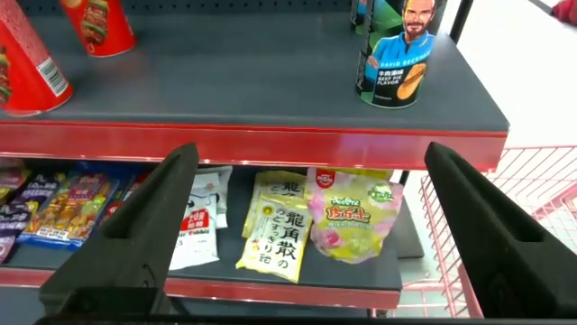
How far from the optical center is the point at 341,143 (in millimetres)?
281

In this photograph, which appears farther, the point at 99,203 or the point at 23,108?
the point at 99,203

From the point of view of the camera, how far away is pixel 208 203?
671mm

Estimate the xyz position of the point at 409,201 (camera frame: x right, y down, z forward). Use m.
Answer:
(0.527, 0.165, 1.274)

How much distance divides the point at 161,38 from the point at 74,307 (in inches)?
18.10

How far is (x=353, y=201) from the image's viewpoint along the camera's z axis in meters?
0.53

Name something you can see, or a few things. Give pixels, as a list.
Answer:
- cart (541, 181)

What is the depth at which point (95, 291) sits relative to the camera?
2.55 inches

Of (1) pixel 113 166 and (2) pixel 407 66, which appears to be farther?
(1) pixel 113 166

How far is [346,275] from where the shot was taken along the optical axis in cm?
59.8

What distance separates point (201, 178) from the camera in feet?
2.34

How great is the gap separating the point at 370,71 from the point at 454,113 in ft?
0.29

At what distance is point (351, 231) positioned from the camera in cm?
56.2

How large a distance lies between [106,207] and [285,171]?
0.43m

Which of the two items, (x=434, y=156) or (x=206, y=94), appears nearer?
(x=434, y=156)

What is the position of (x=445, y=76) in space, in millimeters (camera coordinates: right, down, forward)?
(176, -96, 328)

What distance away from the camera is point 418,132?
0.894 feet

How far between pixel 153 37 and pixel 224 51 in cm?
12.9
